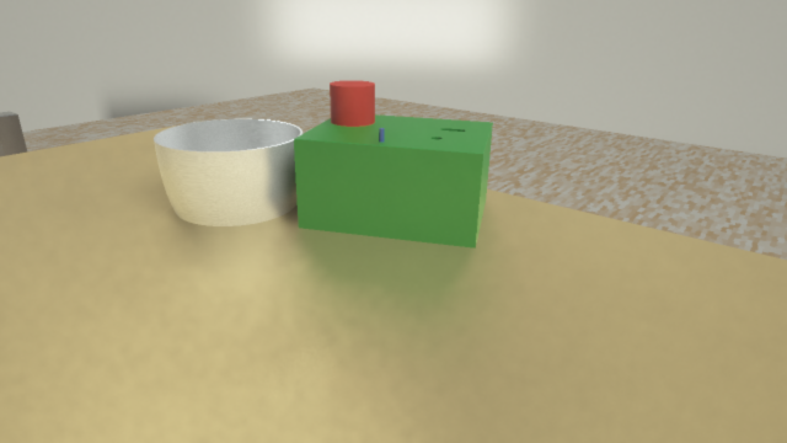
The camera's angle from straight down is 67 degrees.
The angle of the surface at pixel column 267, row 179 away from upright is 4 degrees.
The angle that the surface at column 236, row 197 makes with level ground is 82 degrees.
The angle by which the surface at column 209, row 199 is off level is 82 degrees.
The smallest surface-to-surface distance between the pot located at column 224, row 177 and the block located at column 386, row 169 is 0.5 in.
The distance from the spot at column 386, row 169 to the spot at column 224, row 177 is 5.0 in.
